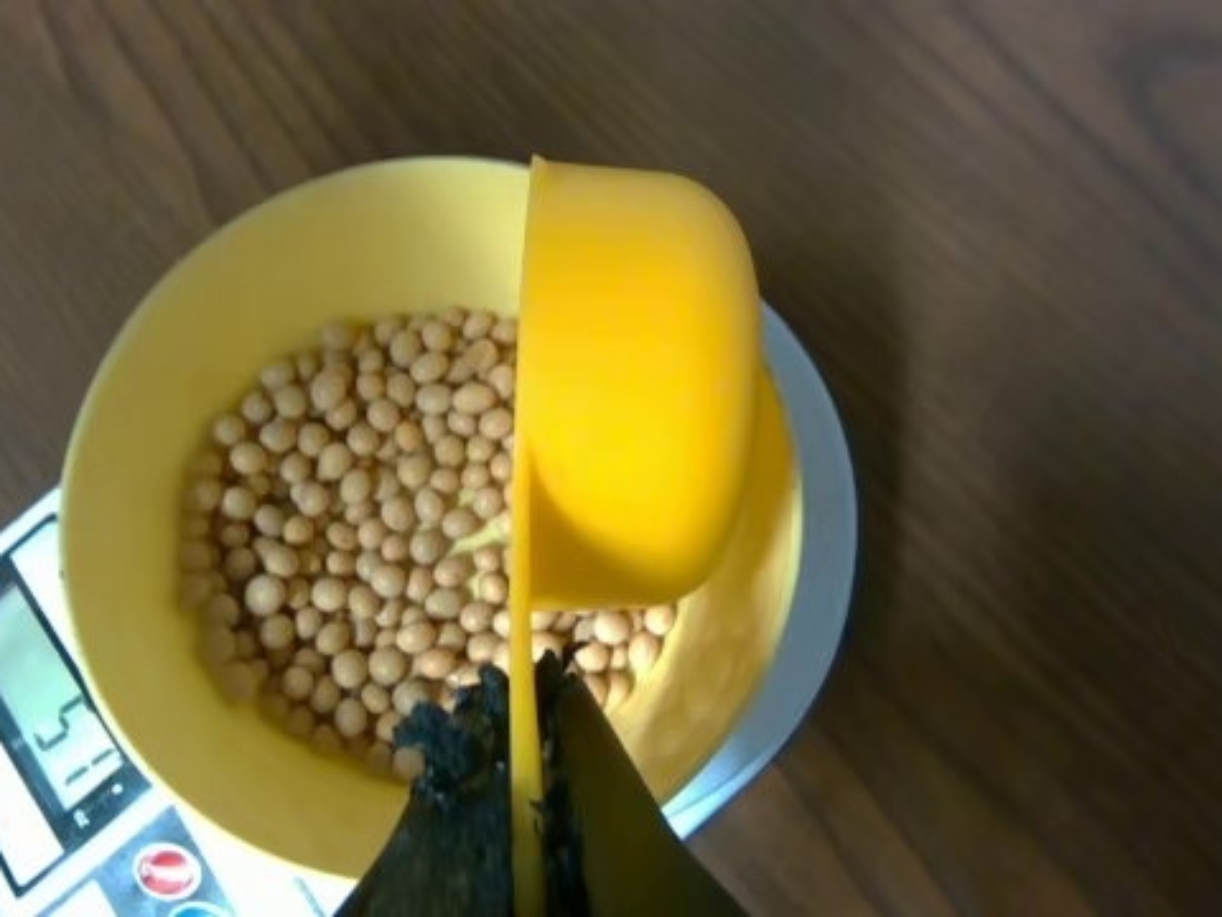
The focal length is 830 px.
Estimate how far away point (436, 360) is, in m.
0.172
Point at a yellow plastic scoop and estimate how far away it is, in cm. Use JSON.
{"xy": [640, 314], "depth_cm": 9.5}
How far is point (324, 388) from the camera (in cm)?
16.9
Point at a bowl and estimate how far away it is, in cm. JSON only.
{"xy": [390, 238], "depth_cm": 16.0}
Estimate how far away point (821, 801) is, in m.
0.191
